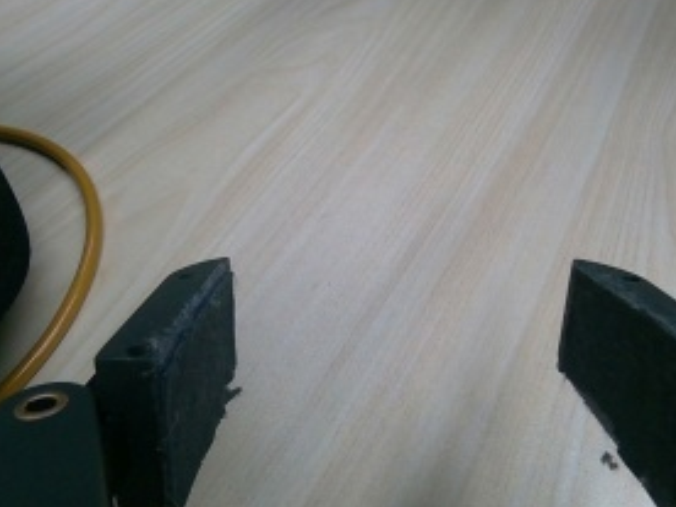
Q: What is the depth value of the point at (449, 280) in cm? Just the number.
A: 17.2
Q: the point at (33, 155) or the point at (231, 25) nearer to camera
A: point at (33, 155)
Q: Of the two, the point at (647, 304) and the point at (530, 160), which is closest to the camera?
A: point at (647, 304)
